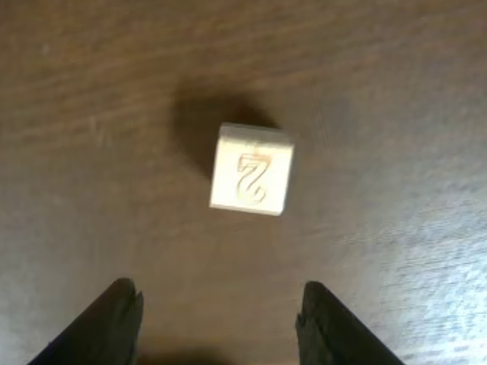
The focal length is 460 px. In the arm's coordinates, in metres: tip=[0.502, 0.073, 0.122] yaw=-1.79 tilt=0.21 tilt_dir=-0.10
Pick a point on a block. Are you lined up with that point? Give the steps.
Block: pixel (253, 159)
Where the gripper would land: (223, 170)
Offset right in the picture ≈ 0.012 m
Offset up in the picture ≈ 0.005 m
Picture right, in the arm's axes = (cos(yaw), sin(yaw)) = (cos(-1.79), sin(-1.79)) = (-0.217, -0.976)
Picture up, in the arm's axes = (-sin(yaw), cos(yaw)) = (0.976, -0.217)
Move = offset right × picture right + offset up × picture up = 0.012 × (-0.217, -0.976) + 0.005 × (0.976, -0.217) = (0.002, -0.013) m
Goal = tip + move = (0.502, 0.073) + (0.002, -0.013) = (0.504, 0.060) m
Distance to move = √(0.002² + (-0.013)²) = 0.013 m
Lined up (within 0.02 m)? 0.013 < 0.02, so yes
